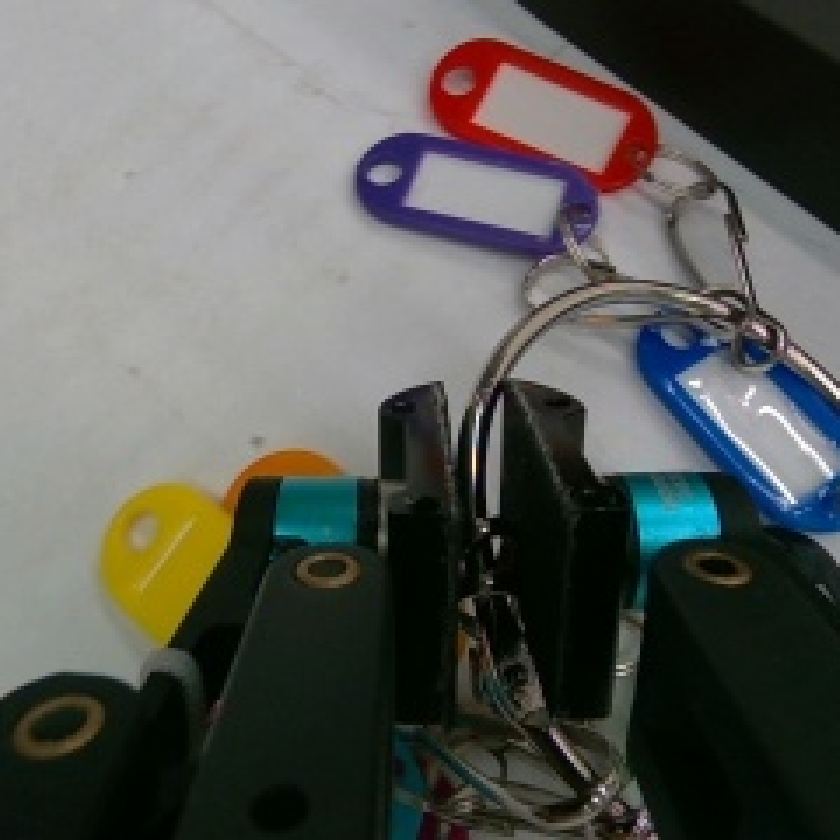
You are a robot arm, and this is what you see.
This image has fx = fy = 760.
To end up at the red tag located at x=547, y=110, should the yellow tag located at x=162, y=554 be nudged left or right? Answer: right
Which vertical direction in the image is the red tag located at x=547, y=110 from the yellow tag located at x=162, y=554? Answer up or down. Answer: up
